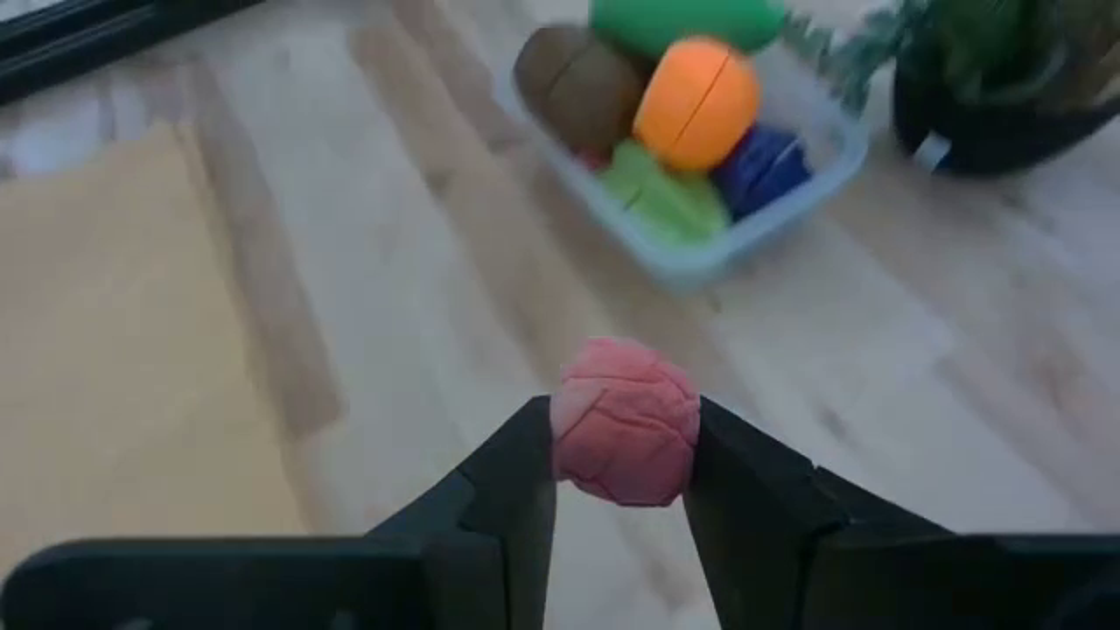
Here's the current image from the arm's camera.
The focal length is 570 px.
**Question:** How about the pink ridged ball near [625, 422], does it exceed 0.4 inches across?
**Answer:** yes

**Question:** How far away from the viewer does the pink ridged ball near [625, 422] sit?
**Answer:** 9.0 centimetres

